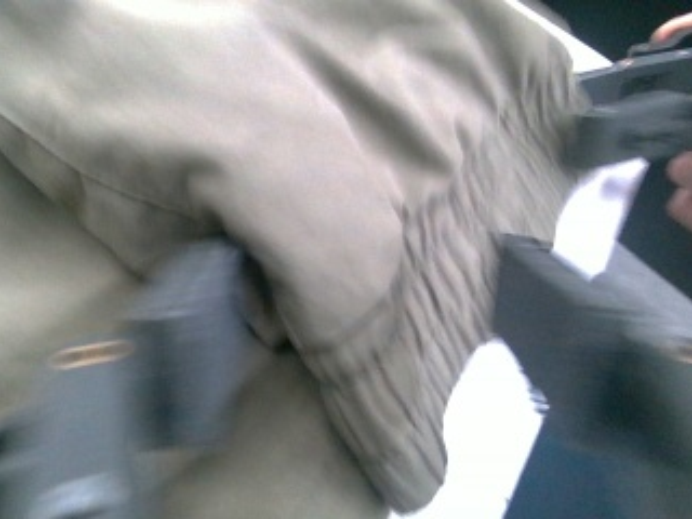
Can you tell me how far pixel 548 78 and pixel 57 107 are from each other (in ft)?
0.580

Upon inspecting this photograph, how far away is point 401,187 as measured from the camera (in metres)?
0.143

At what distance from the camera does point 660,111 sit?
191mm

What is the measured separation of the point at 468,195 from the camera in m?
0.167

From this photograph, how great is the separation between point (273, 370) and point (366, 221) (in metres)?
0.042

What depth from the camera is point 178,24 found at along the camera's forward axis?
10.9cm

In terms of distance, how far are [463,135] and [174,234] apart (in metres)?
0.115

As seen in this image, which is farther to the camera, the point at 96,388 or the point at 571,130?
the point at 571,130

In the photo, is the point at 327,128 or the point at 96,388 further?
the point at 327,128

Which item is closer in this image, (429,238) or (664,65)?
(429,238)

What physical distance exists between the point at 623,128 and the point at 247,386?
174mm

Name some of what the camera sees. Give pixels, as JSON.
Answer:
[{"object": "ribbed band", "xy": [420, 357]}]

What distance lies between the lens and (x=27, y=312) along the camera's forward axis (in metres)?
0.094

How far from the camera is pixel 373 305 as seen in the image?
104mm

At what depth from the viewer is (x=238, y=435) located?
0.103m

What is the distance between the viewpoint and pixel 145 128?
95 mm

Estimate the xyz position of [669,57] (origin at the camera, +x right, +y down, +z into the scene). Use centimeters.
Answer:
(14.7, -9.2, 22.3)

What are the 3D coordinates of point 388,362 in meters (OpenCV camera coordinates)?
(0.009, 0.023, 0.107)
